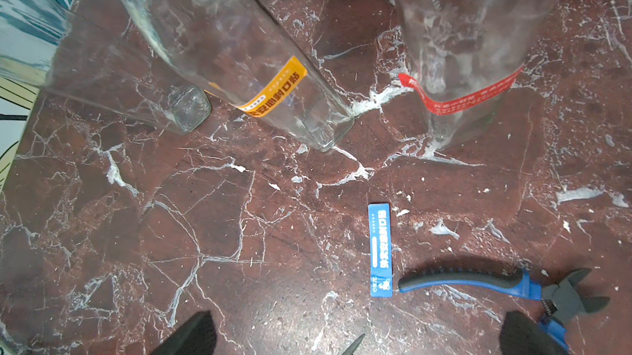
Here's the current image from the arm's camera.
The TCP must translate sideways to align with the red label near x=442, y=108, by 49 millimeters right.
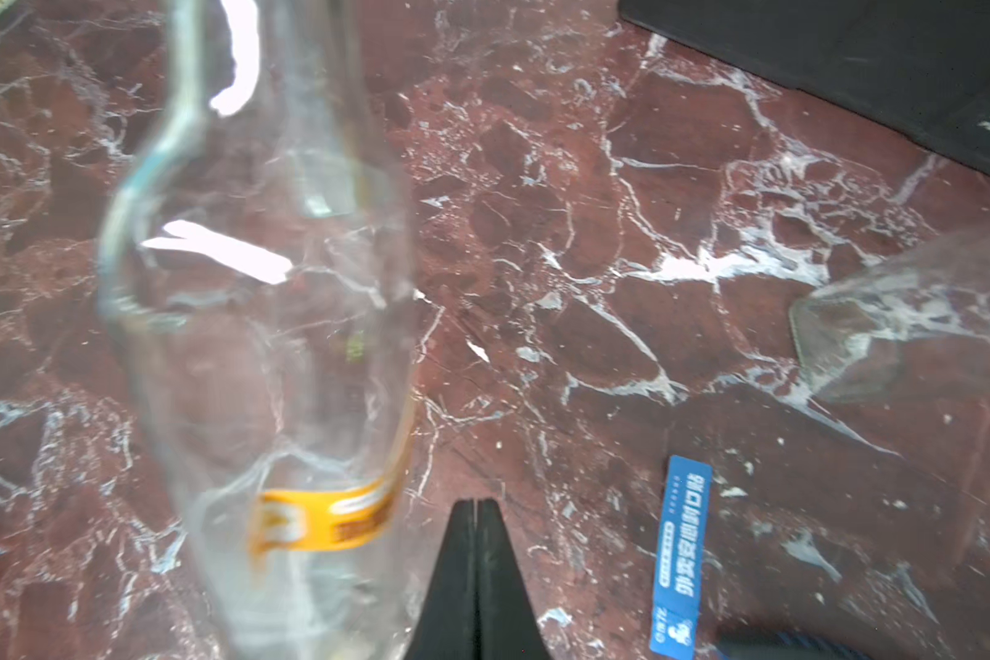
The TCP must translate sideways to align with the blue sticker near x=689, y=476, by 108 millimeters right.
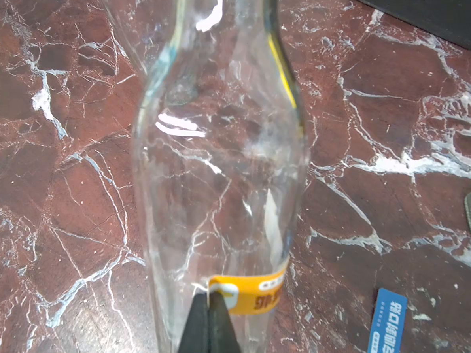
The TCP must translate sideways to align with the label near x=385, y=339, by 131 millimeters right.
